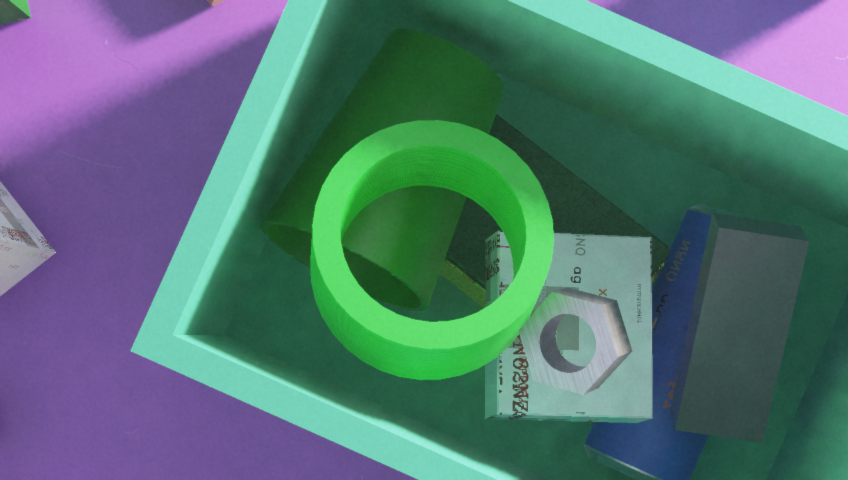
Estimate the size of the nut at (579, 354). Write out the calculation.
Real size ≈ 4.3 cm
Edge pixels: (560, 290), (590, 391)
Size in pixels = √((590 - 560)² + (391 - 290)²) = 105 px
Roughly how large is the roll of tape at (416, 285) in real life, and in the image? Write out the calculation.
Real size ≈ 10.7 cm
Edge pixels: (389, 372), (467, 126)
Size in pixels = √((467 - 389)² + (372 - 126)²) = 258 px
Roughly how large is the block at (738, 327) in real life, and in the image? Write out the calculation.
Real size ≈ 10.2 cm
Edge pixels: (715, 435), (762, 221)
Size in pixels = √((762 - 715)² + (435 - 221)²) = 219 px
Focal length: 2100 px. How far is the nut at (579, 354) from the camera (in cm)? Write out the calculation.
Distance = focal length × real size / size in pixels = 2100 × 4.3 / 105 = 86.0 cm
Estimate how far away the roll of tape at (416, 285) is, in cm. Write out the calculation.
Distance = focal length × real size / size in pixels = 2100 × 10.7 / 258 = 87.1 cm
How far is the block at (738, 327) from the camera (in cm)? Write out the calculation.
Distance = focal length × real size / size in pixels = 2100 × 10.2 / 219 = 97.8 cm
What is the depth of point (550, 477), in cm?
104.1
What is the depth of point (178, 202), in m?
1.050
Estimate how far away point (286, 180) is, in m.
1.012
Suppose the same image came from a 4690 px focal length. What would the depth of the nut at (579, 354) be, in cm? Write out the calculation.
Distance = focal length × real size / size in pixels = 4690 × 4.3 / 105 = 192.1 cm
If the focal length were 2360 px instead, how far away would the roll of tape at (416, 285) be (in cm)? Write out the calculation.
Distance = focal length × real size / size in pixels = 2360 × 10.7 / 258 = 97.9 cm
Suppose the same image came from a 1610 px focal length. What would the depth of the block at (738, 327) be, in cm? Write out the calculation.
Distance = focal length × real size / size in pixels = 1610 × 10.2 / 219 = 75.0 cm
